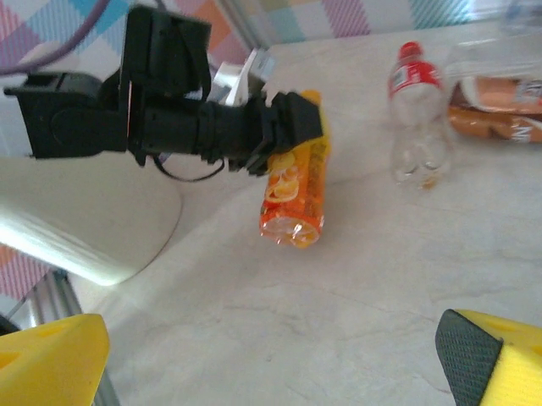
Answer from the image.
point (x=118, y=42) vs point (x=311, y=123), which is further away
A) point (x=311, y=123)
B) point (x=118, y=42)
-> B
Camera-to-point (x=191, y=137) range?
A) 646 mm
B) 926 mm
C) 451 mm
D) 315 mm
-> D
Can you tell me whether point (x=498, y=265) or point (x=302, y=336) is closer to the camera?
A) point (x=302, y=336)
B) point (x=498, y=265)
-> B
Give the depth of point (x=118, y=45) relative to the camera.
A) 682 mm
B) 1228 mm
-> A
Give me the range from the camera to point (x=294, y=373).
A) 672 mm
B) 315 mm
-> B
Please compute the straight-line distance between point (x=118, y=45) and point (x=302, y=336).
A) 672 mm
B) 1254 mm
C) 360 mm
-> A
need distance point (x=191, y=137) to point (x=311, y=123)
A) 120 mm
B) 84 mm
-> A
